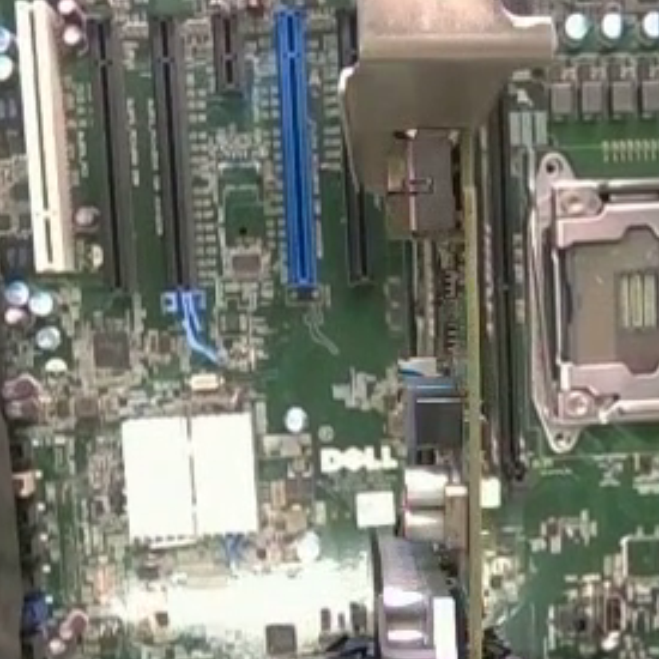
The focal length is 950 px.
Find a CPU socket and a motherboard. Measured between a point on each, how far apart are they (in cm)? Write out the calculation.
CPU socket: pixel (631, 264), depth ≈ 32.5 cm
Motherboard: pixel (226, 329), depth ≈ 32.2 cm
Gap in the image plane ≈ 14.1 cm
Depth gap = 32.5 - 32.2 = 0.3 cm
Straight-line distance = sqrt(gap in the image plane^2 + depth gap^2) = sqrt(14.1^2 + 0.3^2) = 14.1 cm
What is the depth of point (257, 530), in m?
0.33
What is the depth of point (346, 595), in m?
0.34
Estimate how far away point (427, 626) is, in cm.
13.6
